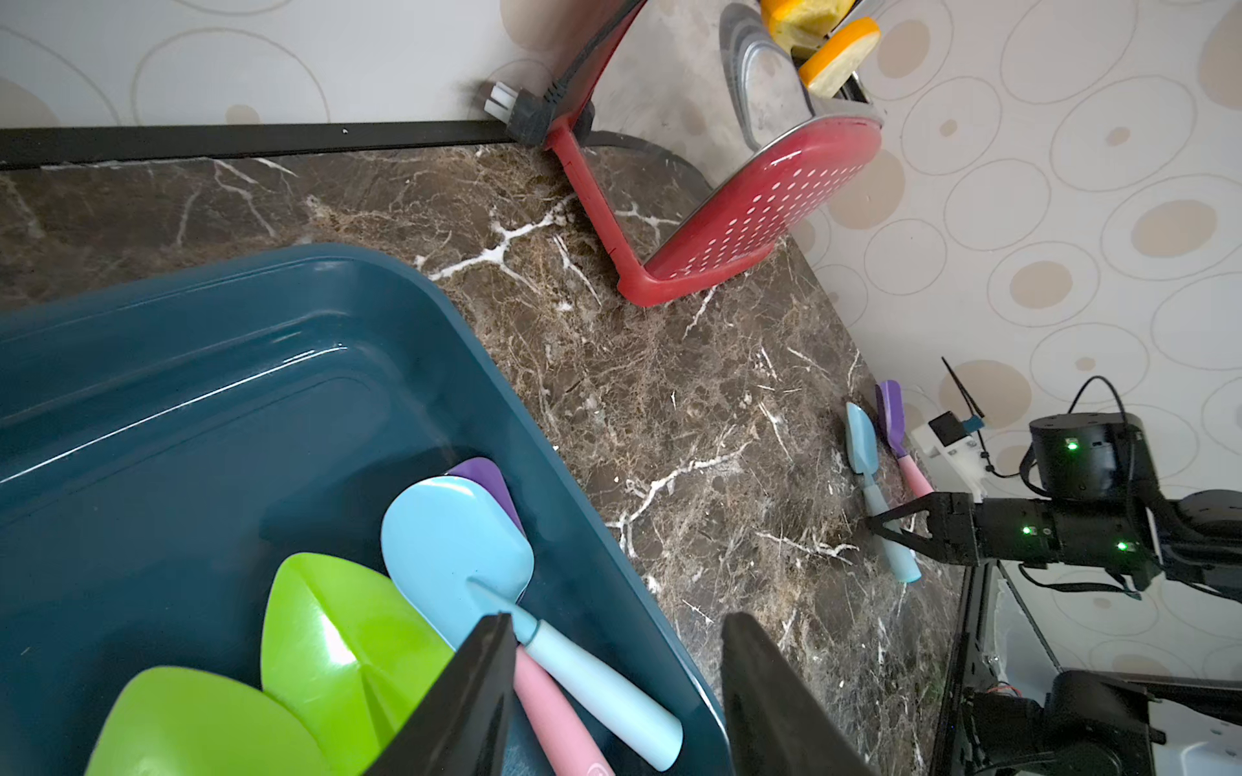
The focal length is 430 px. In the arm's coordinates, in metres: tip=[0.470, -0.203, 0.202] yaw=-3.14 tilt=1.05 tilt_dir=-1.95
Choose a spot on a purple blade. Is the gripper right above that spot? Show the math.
Purple blade: pixel (482, 474)
Where the gripper would land: (437, 626)
Offset right in the picture ≈ 0.010 m
Offset up in the picture ≈ 0.075 m
Picture right, in the arm's axes = (cos(yaw), sin(yaw)) = (cos(-3.14), sin(-3.14)) = (-1.000, -0.002)
Picture up, in the arm's axes = (-sin(yaw), cos(yaw)) = (0.002, -1.000)
Move = offset right × picture right + offset up × picture up = 0.010 × (-1.000, -0.002) + 0.075 × (0.002, -1.000) = (-0.010, -0.075) m
Target = tip + move = (0.470, -0.203) + (-0.010, -0.075) = (0.460, -0.278) m
Distance to move = √((-0.010)² + (-0.075)²) = 0.076 m
Lined up (within 0.02 m)? 0.076 ≥ 0.02, so no
